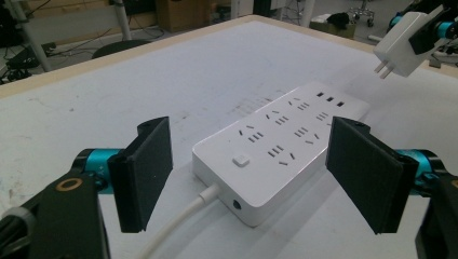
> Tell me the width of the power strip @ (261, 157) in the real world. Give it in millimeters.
90mm.
